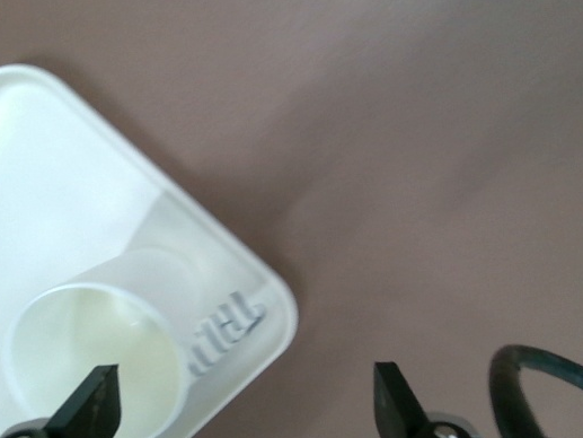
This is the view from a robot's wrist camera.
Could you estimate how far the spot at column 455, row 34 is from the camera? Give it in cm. I'd estimate 22.6 cm.
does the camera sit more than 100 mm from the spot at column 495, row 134 Yep
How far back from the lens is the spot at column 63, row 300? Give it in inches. Around 8.6 in.
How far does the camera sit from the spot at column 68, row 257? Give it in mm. About 252 mm.
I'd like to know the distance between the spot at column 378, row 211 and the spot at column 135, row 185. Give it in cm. That's roughly 13.7 cm.
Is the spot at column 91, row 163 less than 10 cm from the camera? Nope
